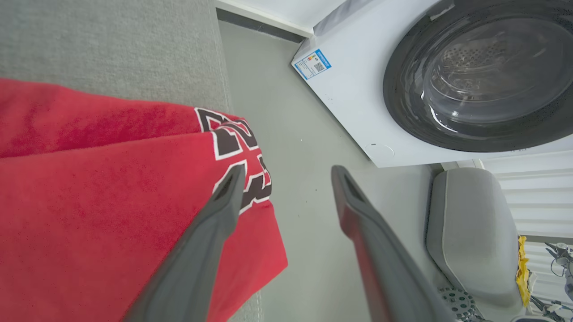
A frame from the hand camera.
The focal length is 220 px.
In camera coordinates, the surface at column 100, row 61 has a depth of thirteen centimetres.
Between the surface at column 165, row 73 and the surface at column 78, row 40, the one that comes first in depth is the surface at column 78, row 40.
A string stretched from the surface at column 165, row 73 to the surface at column 114, row 94 would measure four centimetres.
Of the surface at column 211, row 52 and the surface at column 114, row 94, the lower depth value goes to the surface at column 114, row 94.
The surface at column 360, row 234 has a depth from the camera of seven centimetres.
The range from the camera to the surface at column 216, row 53 is twenty centimetres.
